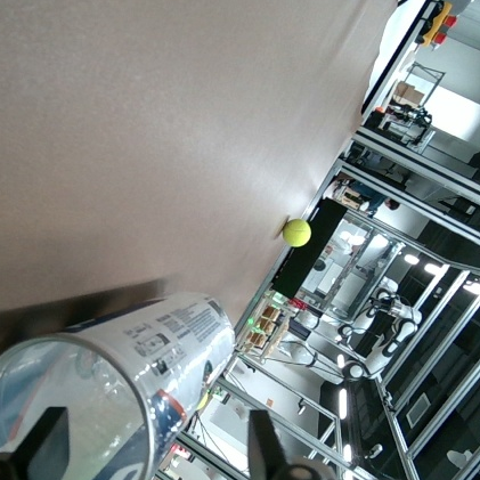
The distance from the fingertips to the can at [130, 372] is 3 centimeters.
